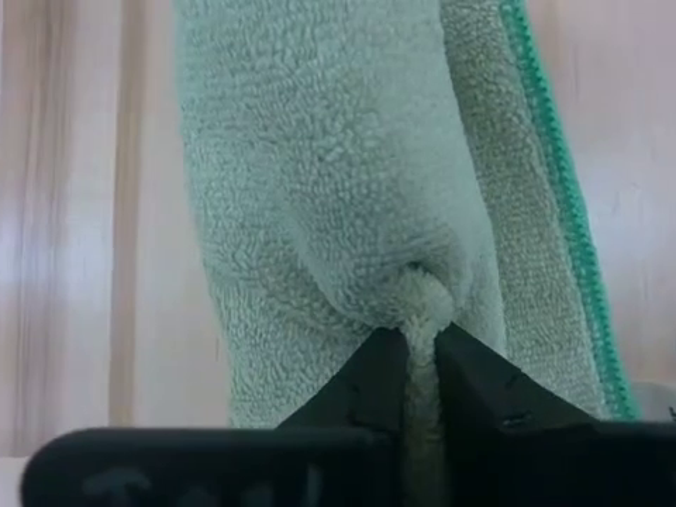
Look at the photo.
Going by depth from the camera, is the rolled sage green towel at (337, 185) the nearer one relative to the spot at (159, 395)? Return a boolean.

True

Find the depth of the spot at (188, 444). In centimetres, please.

3.5 centimetres.

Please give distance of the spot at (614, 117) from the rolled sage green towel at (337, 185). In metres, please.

0.079 metres.

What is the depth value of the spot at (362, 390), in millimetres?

68 millimetres.

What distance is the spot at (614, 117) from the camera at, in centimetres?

11.8 centimetres.

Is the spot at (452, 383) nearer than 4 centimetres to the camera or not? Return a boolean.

False

